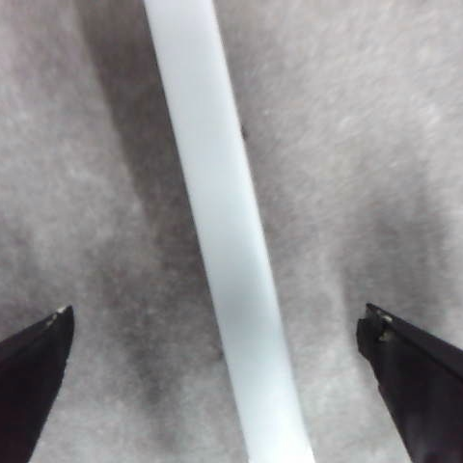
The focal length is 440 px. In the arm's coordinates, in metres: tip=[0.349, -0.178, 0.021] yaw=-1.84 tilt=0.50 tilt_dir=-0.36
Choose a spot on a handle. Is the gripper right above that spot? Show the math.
Handle: at (226, 251)
Going straight down, the gripper lands at: (218, 320)
Gap right in the image: about 0.002 m
Gap up in the image: about 0.020 m
Image right, in the arm's axes = (cos(yaw), sin(yaw)) = (cos(-1.84), sin(-1.84)) = (-0.266, -0.964)
Image up, in the arm's axes = (-sin(yaw), cos(yaw)) = (0.964, -0.266)
Move = gap right * image right + gap up * image up = 0.002 * (-0.266, -0.964) + 0.020 * (0.964, -0.266) = (0.019, -0.007) m
Target = tip + move = (0.349, -0.178) + (0.019, -0.007) = (0.368, -0.185) m
Length of the move = sqrt(0.019^2 + (-0.007)^2) = 0.02025 m
Lined up (within 0.02 m)? 0.02025 >= 0.02, so no
